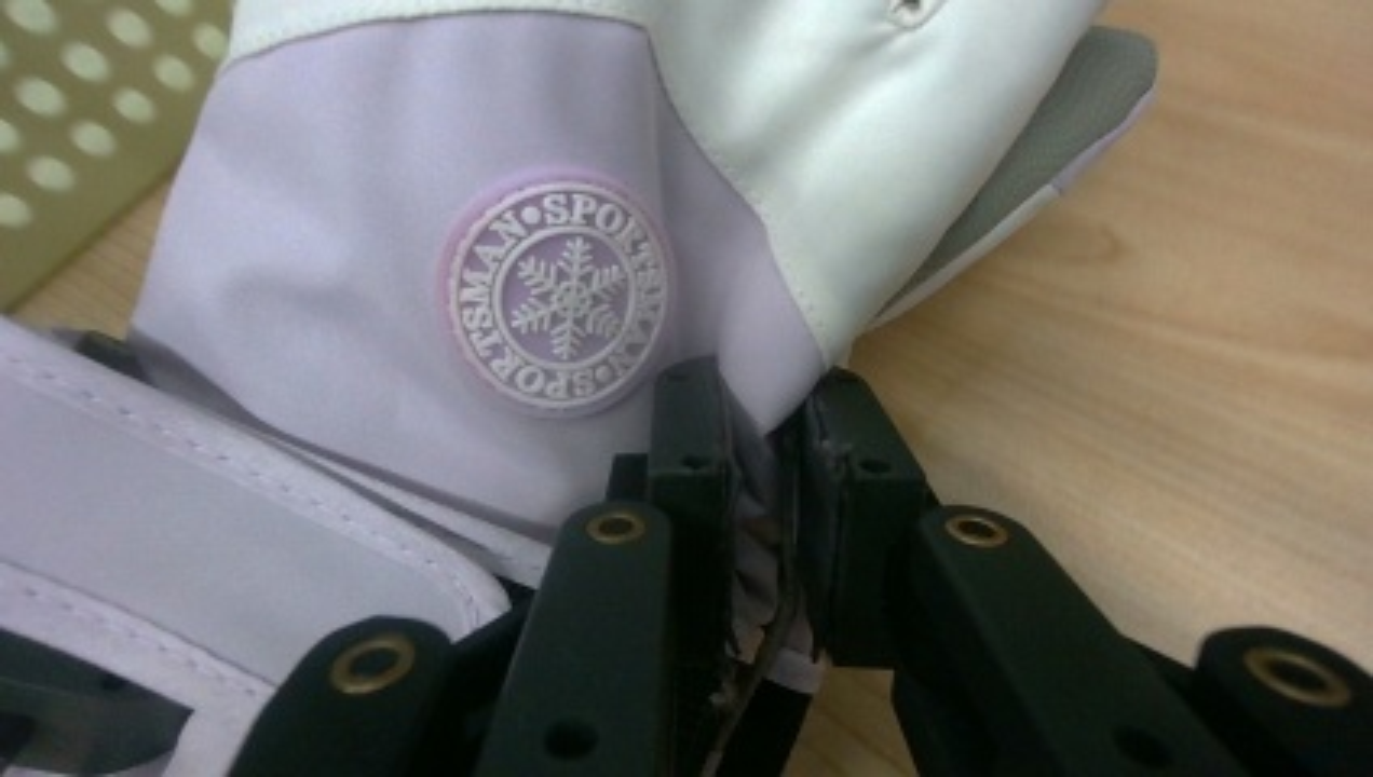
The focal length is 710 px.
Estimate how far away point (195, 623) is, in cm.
8.3
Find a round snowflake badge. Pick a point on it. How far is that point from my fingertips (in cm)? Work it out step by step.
Where the fingertips would meet: at (741, 428), depth ≈ 11.2 cm
Round snowflake badge: at (558, 296), depth ≈ 8.5 cm
Ahead = object depth - fingertip depth = 8.5 - 11.2 = -2.7 cm
Right of the fingertips ≈ -2.4 cm
Down from the fingertips ≈ -1.8 cm
Distance = √(ahead² + right² + down²) = √((-2.7)² + (-2.4)² + (-1.8)²) = 4.0 cm
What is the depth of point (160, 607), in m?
0.082
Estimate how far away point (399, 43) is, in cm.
7.7
